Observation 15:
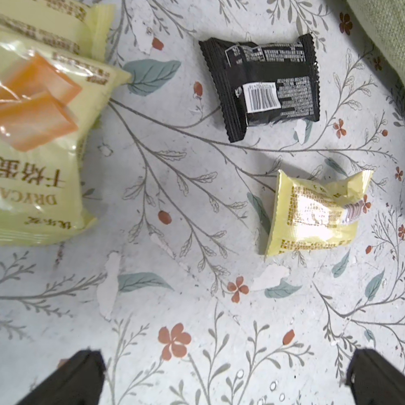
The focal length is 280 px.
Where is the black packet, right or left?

right

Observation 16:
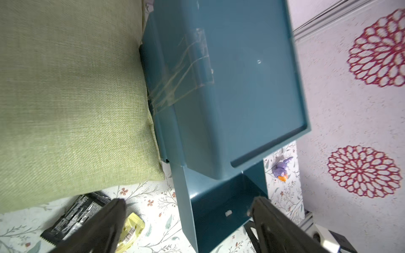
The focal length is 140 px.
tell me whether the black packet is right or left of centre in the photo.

left

